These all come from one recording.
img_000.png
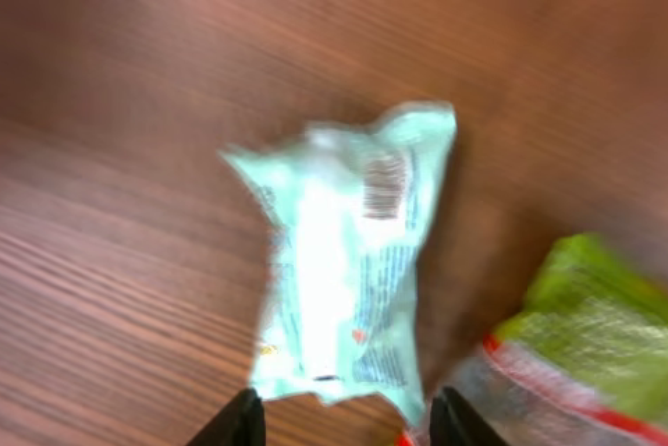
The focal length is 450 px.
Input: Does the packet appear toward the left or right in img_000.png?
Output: right
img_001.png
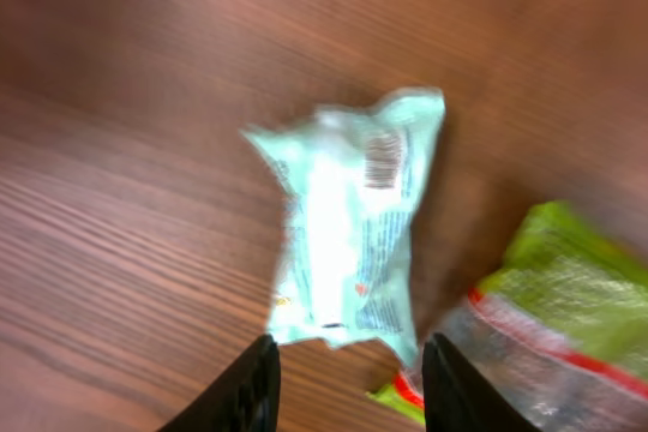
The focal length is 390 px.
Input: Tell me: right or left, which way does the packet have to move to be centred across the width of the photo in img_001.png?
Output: left
